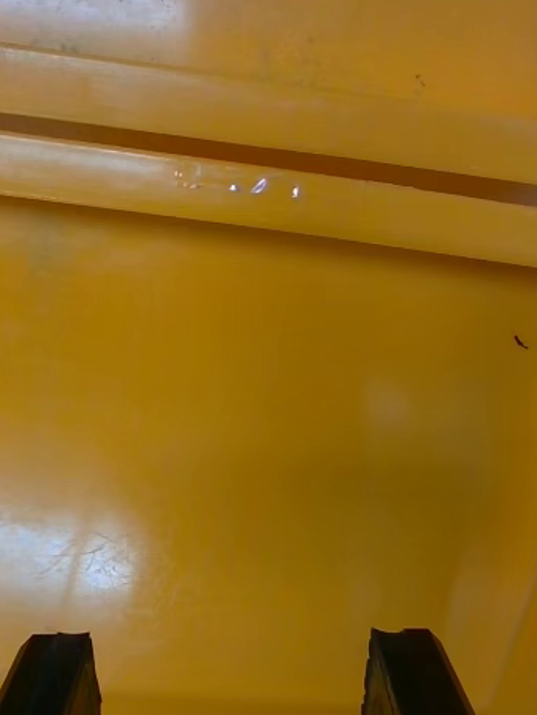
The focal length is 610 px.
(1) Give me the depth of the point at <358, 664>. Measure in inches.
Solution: 11.3 inches.
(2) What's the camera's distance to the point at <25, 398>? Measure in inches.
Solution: 9.0 inches.
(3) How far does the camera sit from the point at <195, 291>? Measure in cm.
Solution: 22.2 centimeters.
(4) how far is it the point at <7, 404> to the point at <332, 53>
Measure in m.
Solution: 0.171 meters.
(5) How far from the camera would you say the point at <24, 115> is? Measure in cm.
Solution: 14.3 centimeters.
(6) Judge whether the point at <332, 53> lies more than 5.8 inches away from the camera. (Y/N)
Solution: Y.
